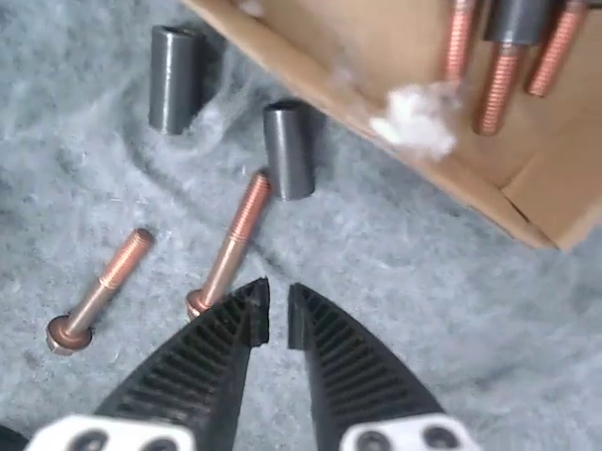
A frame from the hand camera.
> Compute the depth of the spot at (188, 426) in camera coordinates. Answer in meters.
around 0.078 m
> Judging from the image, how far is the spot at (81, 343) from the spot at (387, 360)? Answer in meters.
around 0.174 m
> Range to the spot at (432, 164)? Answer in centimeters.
around 13.7 cm
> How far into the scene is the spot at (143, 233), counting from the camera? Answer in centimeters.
around 18.7 cm
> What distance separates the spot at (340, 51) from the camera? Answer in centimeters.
around 15.7 cm
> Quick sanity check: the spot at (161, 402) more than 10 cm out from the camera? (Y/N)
N
